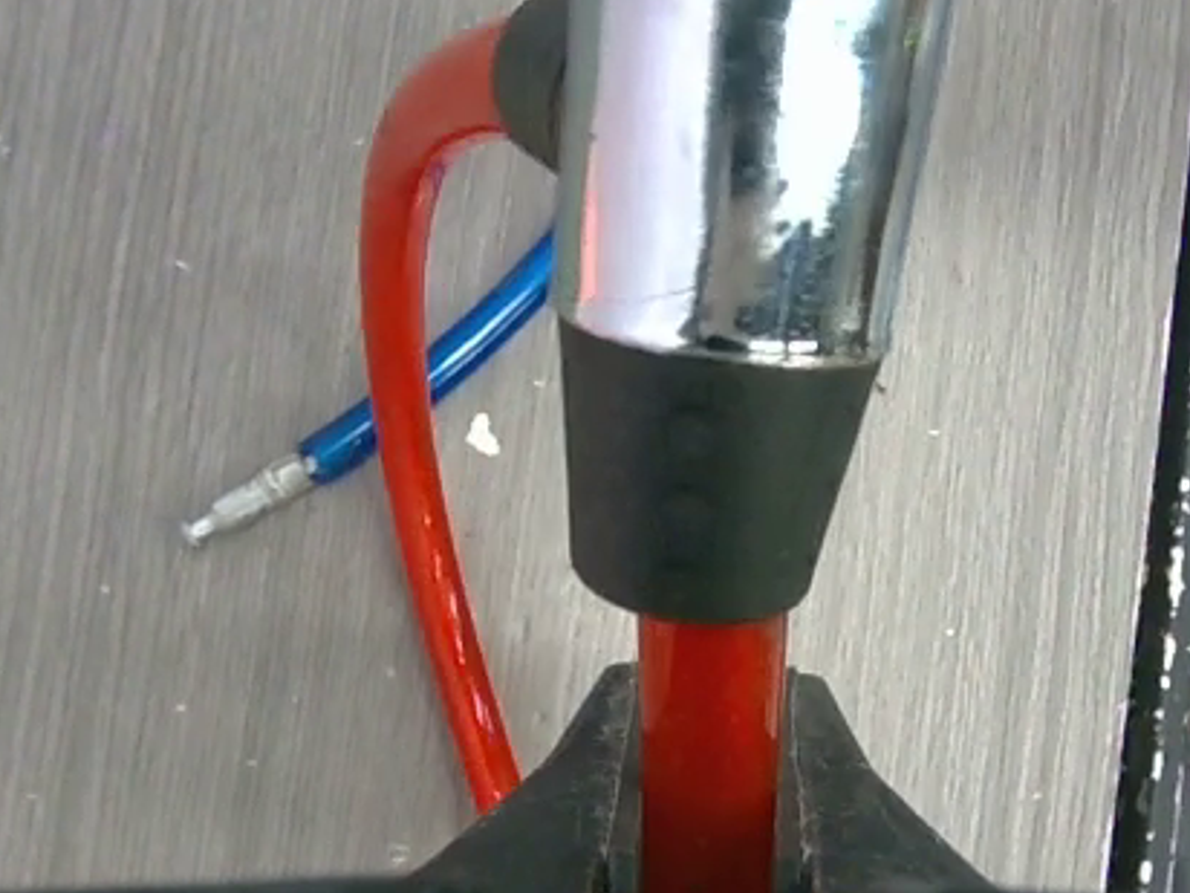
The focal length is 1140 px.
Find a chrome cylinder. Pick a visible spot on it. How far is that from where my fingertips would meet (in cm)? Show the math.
Where the fingertips would meet: pixel (703, 695), depth ≈ 14.9 cm
Chrome cylinder: pixel (761, 10), depth ≈ 6.4 cm
Ahead = object depth - fingertip depth = 6.4 - 14.9 = -8.5 cm
Right of the fingertips ≈ 0.5 cm
Down from the fingertips ≈ -4.9 cm
Straight-line distance = √(ahead² + right² + down²) = √((-8.5)² + 0.5² + (-4.9)²) = 9.8 cm
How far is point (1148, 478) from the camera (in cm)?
33.2
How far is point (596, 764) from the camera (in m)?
0.107
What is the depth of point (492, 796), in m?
0.277
